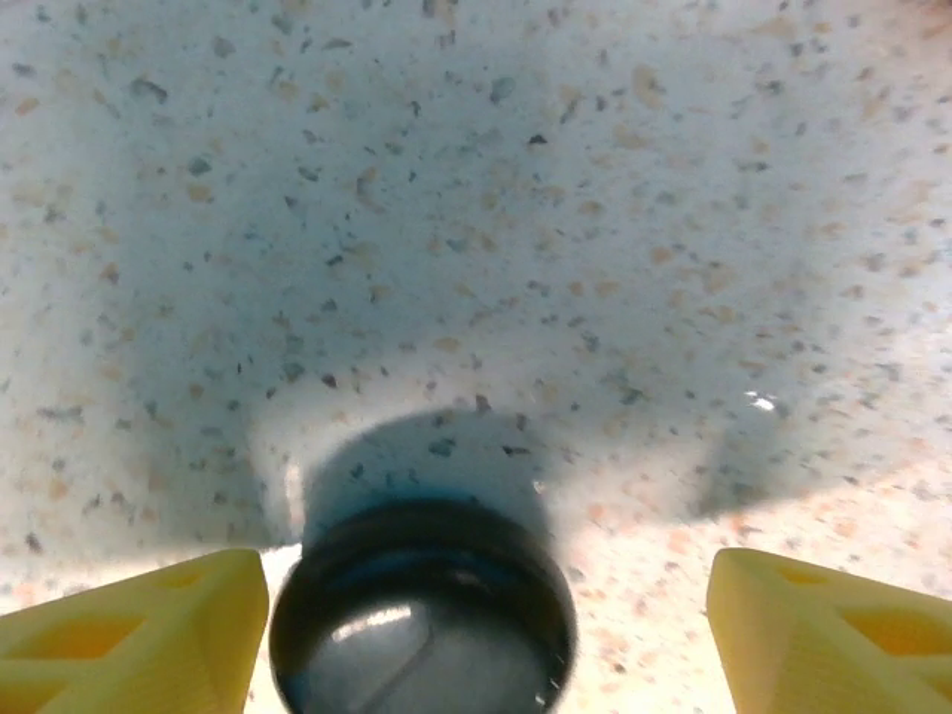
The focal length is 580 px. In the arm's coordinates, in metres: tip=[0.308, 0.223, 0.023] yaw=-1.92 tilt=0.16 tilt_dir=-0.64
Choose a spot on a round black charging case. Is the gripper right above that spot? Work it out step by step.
Round black charging case: at (427, 606)
Where the gripper would land: (486, 579)
Gap right in the picture: about -0.009 m
Gap up in the picture: about 0.002 m
Picture right, in the arm's axes = (cos(yaw), sin(yaw)) = (cos(-1.92), sin(-1.92)) = (-0.342, -0.940)
Picture up, in the arm's axes = (-sin(yaw), cos(yaw)) = (0.940, -0.342)
Move = gap right * picture right + gap up * picture up = -0.009 * (-0.342, -0.940) + 0.002 * (0.940, -0.342) = (0.005, 0.008) m
New position = tip + move = (0.308, 0.223) + (0.005, 0.008) = (0.313, 0.231) m
Length of the move = sqrt(0.005^2 + 0.008^2) = 0.009 m
Lined up (within 0.02 m)? 0.009 < 0.02, so yes
